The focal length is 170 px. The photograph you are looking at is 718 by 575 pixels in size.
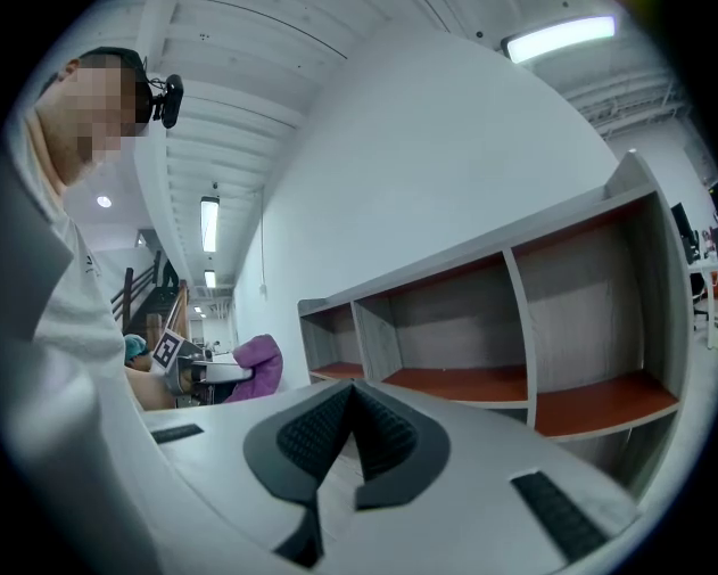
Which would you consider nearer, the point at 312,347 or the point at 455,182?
the point at 455,182

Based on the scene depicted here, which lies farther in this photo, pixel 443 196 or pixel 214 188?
pixel 214 188

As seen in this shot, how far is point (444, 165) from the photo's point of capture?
0.360 m

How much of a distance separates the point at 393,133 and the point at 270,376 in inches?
29.33

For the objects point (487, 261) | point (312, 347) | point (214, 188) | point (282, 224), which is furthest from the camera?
point (214, 188)

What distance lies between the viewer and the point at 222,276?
11.555 ft

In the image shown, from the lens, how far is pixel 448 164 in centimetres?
35.1

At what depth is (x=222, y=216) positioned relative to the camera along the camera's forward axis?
6.297ft

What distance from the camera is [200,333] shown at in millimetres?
3646

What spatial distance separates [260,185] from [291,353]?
1879 millimetres

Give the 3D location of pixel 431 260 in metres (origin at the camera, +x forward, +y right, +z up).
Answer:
(0.403, 0.180, 0.067)

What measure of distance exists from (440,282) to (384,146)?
51.0 cm

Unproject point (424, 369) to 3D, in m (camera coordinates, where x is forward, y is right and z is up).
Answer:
(0.396, 0.167, -0.207)

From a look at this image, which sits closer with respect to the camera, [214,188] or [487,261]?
[487,261]

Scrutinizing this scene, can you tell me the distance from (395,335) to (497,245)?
340 millimetres

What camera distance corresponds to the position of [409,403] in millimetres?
78

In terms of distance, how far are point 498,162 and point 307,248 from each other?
0.846 meters

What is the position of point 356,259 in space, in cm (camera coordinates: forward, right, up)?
(60.9, -0.8, 10.2)

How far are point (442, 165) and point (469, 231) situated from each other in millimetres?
195

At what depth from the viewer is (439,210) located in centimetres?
38.7

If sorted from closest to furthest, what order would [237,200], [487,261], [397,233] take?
[487,261]
[397,233]
[237,200]

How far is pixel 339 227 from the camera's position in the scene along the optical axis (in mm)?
683

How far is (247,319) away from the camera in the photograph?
7.201ft
